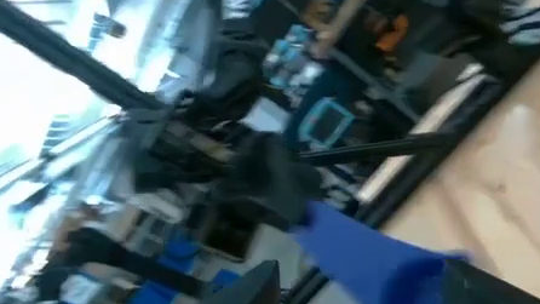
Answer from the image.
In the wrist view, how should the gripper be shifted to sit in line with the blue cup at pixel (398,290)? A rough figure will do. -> 0.02 m right; 0.03 m down.
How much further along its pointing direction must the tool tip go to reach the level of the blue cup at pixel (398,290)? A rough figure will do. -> Approximately 0.04 m.
